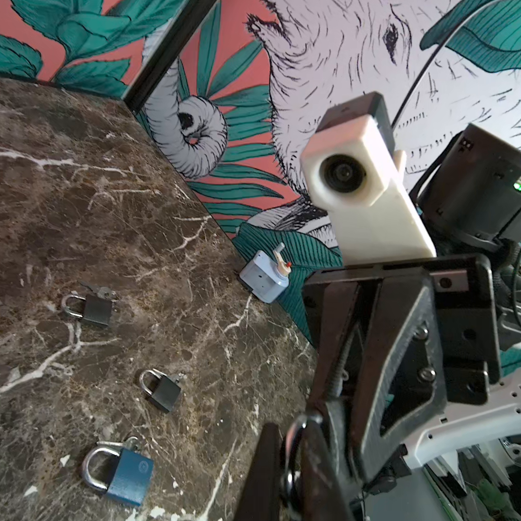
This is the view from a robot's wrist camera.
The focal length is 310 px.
Operator question: is the blue padlock at pixel 126,489 on the right of the gripper? True or false?

False.

Does the robot need to move its hand up or down, as its camera sees things, to point at the blue padlock at pixel 126,489?

Down, in its own frame.

Guess how far the blue padlock at pixel 126,489 is from the lens.

Close to 11.2 in.

quick check: the black padlock at pixel 163,394 left or right of the tool tip

My answer: left.

How much reach is still needed along the approach axis to get level with the black padlock at pixel 163,394?

7.9 in.

